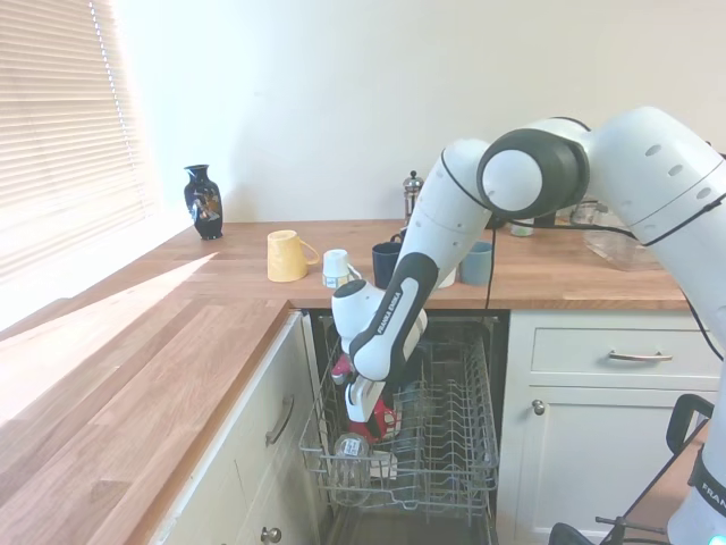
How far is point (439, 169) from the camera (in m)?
0.641
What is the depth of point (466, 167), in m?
0.608
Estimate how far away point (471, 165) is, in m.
0.606
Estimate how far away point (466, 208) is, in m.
0.631
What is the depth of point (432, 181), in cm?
65.2
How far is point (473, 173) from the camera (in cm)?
60.7
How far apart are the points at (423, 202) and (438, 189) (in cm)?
3.7
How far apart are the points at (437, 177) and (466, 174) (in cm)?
4.7
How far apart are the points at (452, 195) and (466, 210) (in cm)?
3.0
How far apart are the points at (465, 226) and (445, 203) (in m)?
0.045
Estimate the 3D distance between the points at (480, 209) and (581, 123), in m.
0.168
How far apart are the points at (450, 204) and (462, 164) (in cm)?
5.8
